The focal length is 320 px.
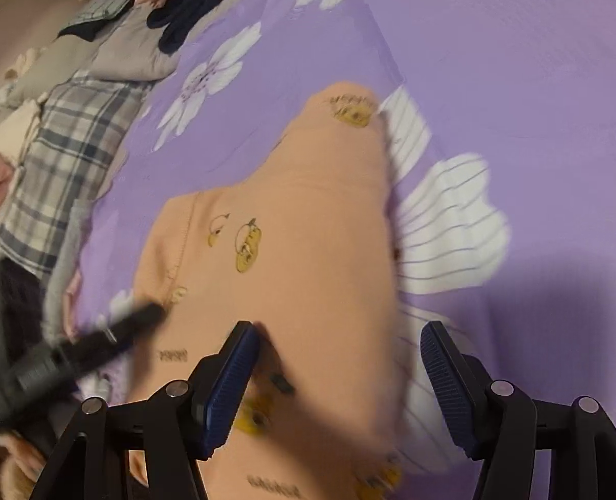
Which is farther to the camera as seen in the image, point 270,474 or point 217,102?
point 217,102

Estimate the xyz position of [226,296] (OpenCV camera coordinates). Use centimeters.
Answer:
(-3.8, 2.2, 14.4)

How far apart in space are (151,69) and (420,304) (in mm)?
889

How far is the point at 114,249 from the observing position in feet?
1.35

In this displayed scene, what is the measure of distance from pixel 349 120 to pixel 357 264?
8.4 cm

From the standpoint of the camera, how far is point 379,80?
0.691 feet

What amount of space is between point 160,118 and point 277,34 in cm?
29.0

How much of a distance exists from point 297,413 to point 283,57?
0.37m

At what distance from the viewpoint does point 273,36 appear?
1.255ft

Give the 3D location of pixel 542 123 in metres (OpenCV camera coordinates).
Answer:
(0.125, -0.070, 0.126)

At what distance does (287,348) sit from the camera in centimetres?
11.6

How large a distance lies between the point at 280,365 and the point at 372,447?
0.159 feet

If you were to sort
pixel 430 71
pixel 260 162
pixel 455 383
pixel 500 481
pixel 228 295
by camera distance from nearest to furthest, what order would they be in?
pixel 500 481
pixel 455 383
pixel 228 295
pixel 430 71
pixel 260 162

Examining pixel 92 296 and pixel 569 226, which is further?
pixel 92 296

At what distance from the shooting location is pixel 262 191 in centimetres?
15.2

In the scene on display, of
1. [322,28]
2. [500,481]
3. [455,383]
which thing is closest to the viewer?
[500,481]

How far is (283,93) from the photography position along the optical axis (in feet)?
0.95

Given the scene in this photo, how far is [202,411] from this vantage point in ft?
0.23

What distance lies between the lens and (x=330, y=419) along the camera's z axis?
0.339 feet

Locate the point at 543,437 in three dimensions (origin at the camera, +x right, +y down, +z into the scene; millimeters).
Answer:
(60, 50, 54)

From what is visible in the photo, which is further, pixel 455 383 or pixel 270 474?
pixel 270 474

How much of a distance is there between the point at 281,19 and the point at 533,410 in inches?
21.12

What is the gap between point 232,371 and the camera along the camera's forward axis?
92 millimetres
